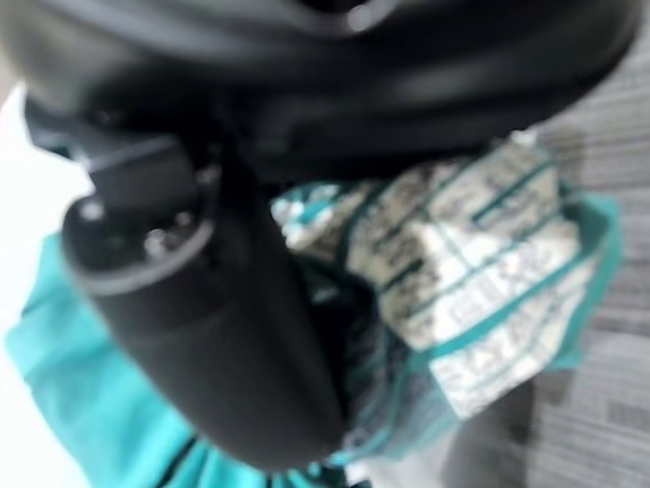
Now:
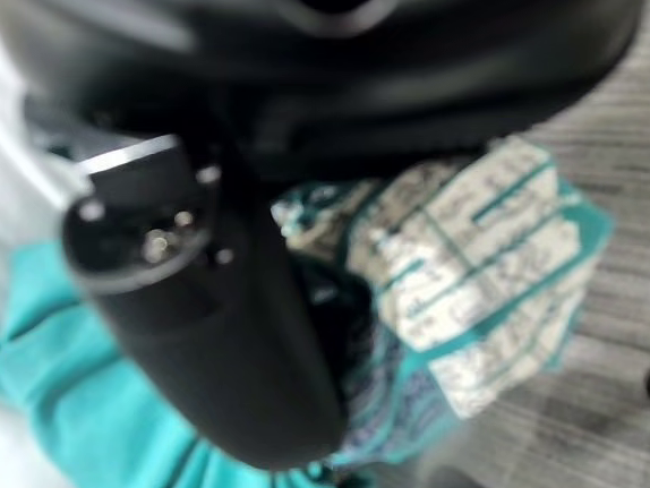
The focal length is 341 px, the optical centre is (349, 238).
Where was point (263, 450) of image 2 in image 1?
on the gripper
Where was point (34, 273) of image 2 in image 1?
hidden
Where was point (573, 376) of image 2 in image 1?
out of view
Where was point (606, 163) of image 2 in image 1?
out of view
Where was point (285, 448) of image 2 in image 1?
on the gripper
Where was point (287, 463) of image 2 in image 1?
on the gripper
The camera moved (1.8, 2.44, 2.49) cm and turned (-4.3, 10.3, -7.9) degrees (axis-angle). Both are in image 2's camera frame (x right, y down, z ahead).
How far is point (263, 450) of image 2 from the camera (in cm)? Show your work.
Same point in image 1: it moves with the camera, so can't triangulate
Depth ≈ 9.4 cm
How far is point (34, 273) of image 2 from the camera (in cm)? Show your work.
Same point in image 1: hidden, so can't triangulate
Depth ≈ 12.2 cm
